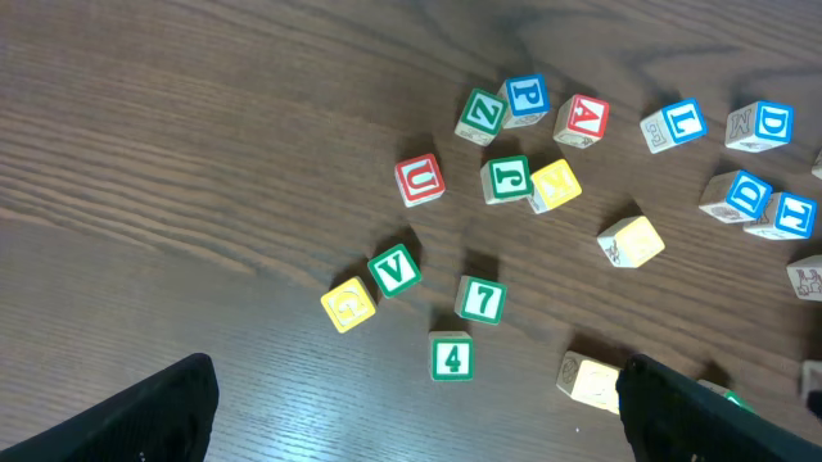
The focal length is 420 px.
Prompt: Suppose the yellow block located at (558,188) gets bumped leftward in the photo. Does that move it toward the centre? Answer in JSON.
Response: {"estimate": "yes"}

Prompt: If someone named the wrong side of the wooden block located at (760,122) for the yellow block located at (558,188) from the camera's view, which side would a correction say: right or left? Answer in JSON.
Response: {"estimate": "left"}

